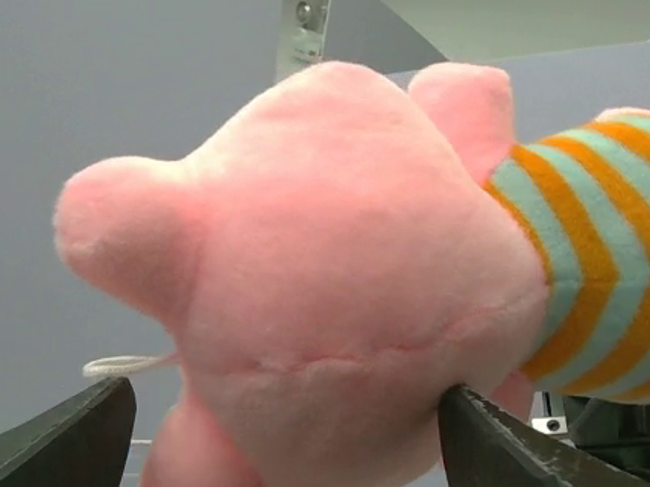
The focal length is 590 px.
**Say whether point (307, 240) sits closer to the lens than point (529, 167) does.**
Yes.

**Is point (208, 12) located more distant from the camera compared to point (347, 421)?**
Yes.

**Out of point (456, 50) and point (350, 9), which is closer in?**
Point (350, 9).

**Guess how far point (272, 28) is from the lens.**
113.0 cm.

